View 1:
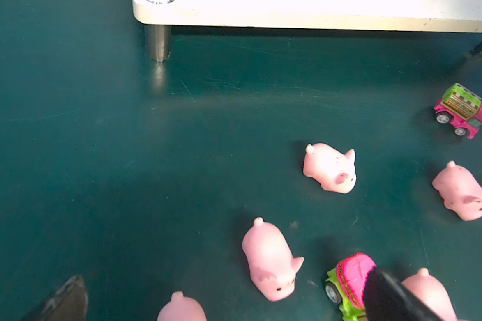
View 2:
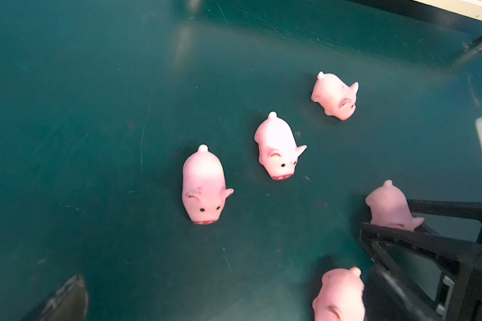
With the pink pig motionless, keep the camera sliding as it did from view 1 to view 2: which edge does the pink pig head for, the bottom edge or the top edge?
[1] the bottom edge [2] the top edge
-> [2] the top edge
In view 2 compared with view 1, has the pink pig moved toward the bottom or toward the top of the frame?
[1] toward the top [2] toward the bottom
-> [1] toward the top
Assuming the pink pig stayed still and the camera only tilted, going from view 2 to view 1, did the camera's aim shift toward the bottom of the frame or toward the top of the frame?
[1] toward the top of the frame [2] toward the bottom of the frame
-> [1] toward the top of the frame
